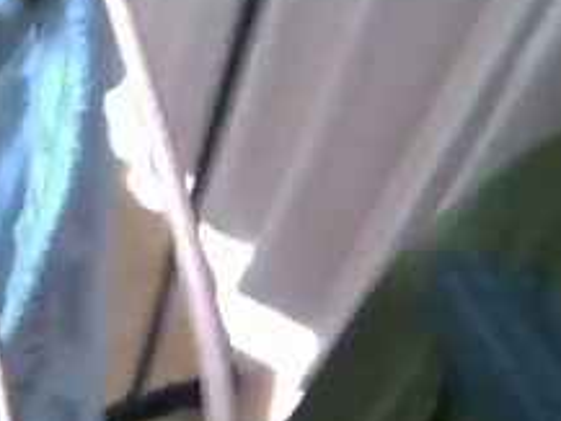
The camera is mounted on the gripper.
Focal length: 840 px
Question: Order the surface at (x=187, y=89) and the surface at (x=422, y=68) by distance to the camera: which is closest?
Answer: the surface at (x=422, y=68)

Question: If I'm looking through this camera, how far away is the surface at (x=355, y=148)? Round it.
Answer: around 110 centimeters

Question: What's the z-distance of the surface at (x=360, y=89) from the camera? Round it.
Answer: around 106 centimeters

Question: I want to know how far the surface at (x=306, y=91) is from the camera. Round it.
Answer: around 116 centimeters

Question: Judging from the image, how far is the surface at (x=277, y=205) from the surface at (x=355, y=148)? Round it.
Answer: around 19 centimeters

